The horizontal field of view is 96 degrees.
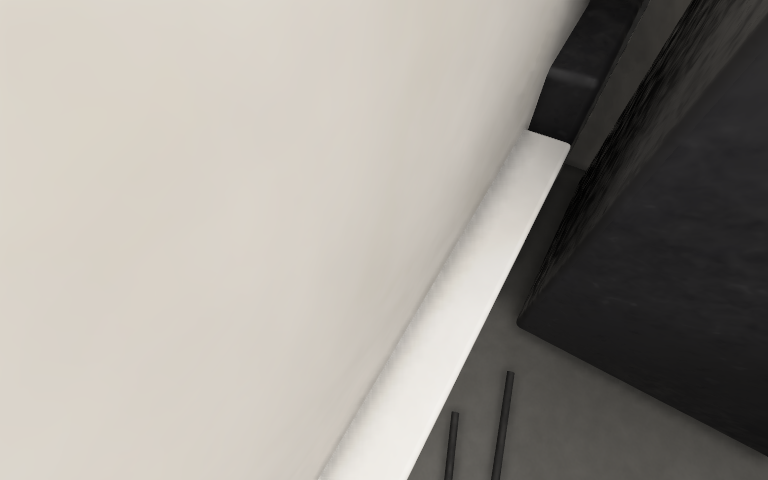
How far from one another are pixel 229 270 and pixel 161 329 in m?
0.030

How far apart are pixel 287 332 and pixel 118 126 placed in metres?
0.146

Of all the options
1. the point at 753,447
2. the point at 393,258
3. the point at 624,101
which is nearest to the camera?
the point at 393,258

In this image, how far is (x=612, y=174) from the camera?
74.6cm

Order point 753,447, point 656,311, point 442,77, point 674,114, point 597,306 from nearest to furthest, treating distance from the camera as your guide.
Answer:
point 442,77 < point 674,114 < point 656,311 < point 597,306 < point 753,447

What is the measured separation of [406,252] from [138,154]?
280 millimetres

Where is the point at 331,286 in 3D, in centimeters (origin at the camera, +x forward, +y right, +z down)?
(22.9, -3.5, 3.1)

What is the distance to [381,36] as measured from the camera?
15.8 centimetres

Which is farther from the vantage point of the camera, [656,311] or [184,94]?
[656,311]

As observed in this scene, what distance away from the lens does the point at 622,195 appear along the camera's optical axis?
573 millimetres

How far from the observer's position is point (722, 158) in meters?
0.440

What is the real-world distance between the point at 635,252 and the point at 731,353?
0.335 meters

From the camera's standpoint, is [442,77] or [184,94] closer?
[184,94]

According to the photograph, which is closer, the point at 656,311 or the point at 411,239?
the point at 411,239

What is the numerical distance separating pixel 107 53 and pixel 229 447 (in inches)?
8.19

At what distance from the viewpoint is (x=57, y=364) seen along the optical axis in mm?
95

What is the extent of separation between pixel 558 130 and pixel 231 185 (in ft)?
2.639

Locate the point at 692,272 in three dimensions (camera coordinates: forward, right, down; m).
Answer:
(0.607, 0.538, 0.057)

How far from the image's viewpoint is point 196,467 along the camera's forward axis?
181mm

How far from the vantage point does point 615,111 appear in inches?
49.59

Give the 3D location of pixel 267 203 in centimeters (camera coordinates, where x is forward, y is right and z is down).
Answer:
(14.0, -4.7, -1.5)

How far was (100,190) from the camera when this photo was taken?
3.36 inches

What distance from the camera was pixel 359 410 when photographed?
500 mm
